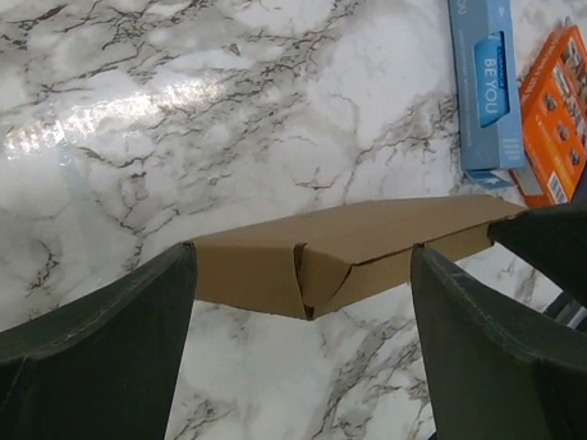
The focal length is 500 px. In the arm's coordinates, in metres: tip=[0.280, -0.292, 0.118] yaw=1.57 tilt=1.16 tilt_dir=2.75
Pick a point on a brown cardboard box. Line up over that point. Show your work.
Brown cardboard box: pixel (303, 266)
Spot straight below the gripper: (235, 256)
Offset right in the image ≈ 0.010 m
Offset up in the image ≈ -0.003 m
Image right, in the arm's axes = (cos(yaw), sin(yaw)) = (cos(1.57), sin(1.57)) = (0.001, 1.000)
Image up, in the arm's axes = (-sin(yaw), cos(yaw)) = (-1.000, 0.001)
Move = offset right × image right + offset up × image up = 0.010 × (0.001, 1.000) + (-0.003) × (-1.000, 0.001) = (0.003, 0.010) m
Target = tip + move = (0.280, -0.292) + (0.003, 0.010) = (0.283, -0.282) m
Length of the move = √(0.003² + 0.010²) = 0.010 m
Lined up to begin with (within 0.02 m)? 0.010 < 0.02, so yes
